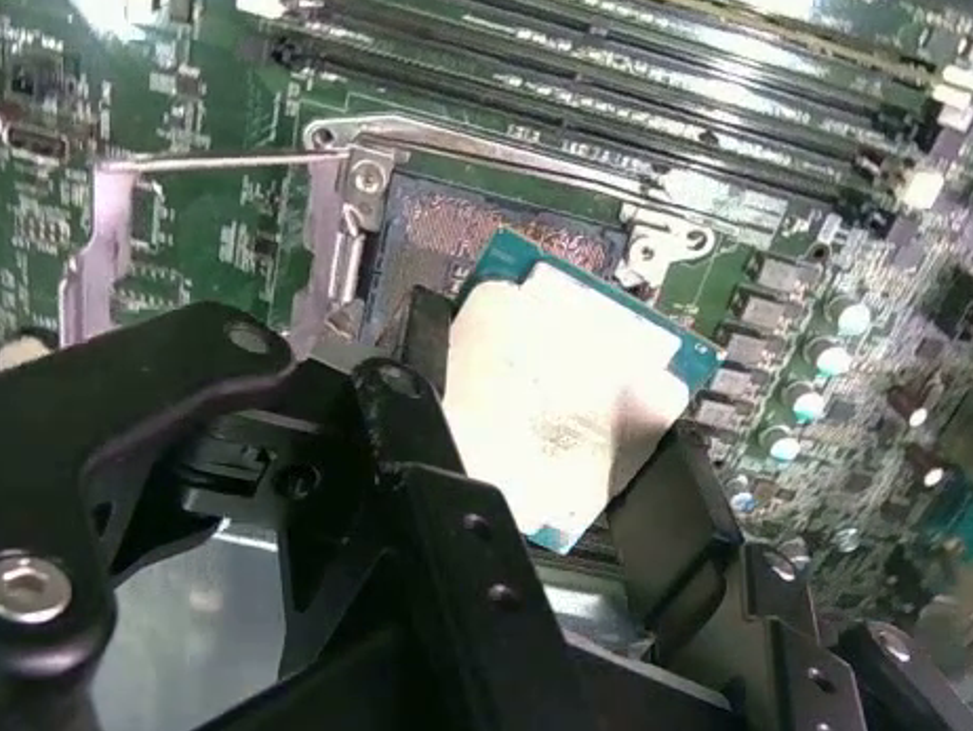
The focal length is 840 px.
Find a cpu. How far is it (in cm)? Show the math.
Position in the image: (557, 382)
Endpoints: (449, 338), (647, 458)
Span in the image = √((647 - 449)² + (458 - 338)²) = 232 px
Real span ≈ 4.2 cm
Distance = focal length · real span / span in the image = 840 · 4.2 / 232 = 15.2 cm
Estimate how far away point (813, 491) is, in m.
0.252
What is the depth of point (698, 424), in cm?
23.3
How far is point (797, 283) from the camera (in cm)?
21.6
